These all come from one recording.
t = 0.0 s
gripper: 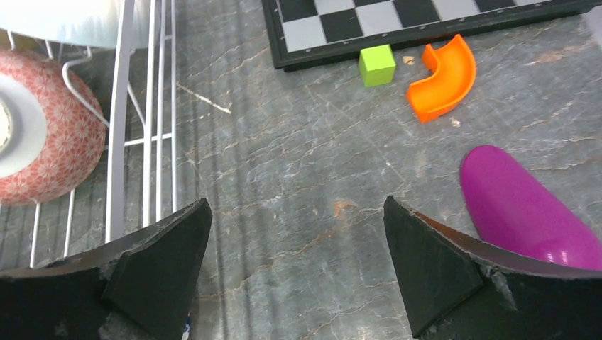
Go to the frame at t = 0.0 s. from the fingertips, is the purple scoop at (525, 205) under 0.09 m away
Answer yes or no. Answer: no
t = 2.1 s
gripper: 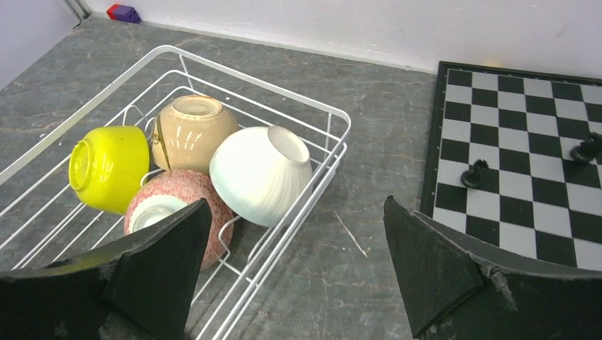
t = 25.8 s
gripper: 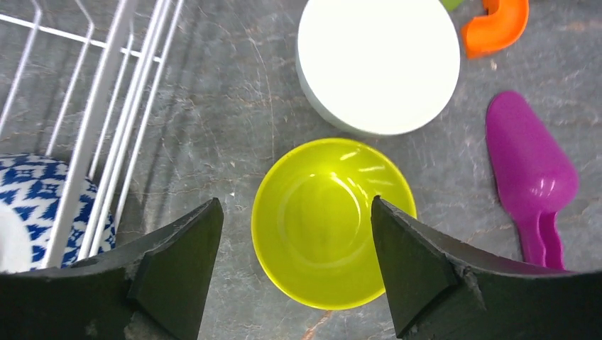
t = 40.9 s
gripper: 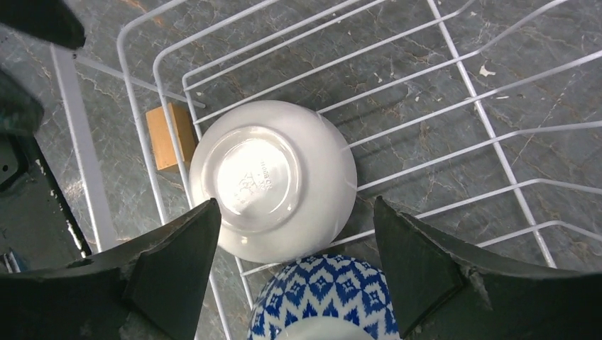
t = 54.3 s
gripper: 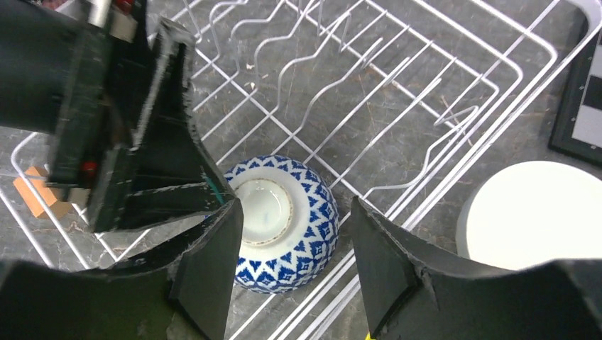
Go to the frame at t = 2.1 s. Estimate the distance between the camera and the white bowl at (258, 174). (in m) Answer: 0.290
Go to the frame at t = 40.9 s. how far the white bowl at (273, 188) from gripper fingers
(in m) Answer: 0.021
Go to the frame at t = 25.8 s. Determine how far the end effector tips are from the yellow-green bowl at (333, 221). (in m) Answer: 0.100
